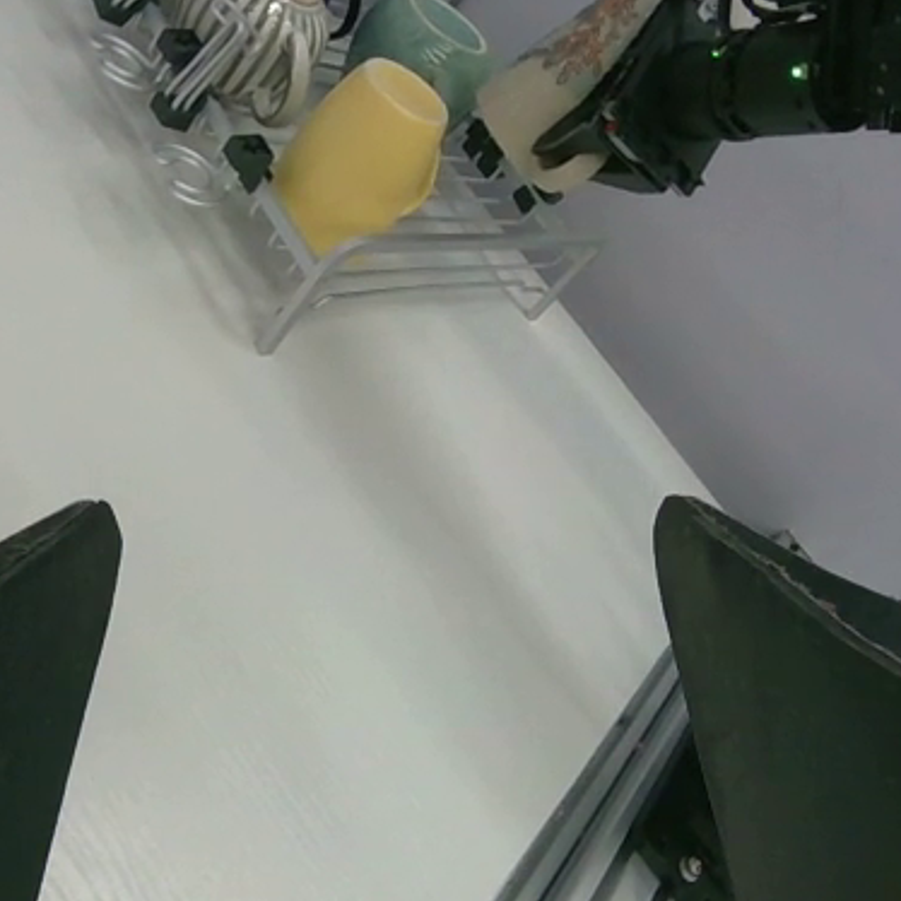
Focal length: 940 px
the yellow mug @ 355,169 separation from fingertips (centimeters) = 41
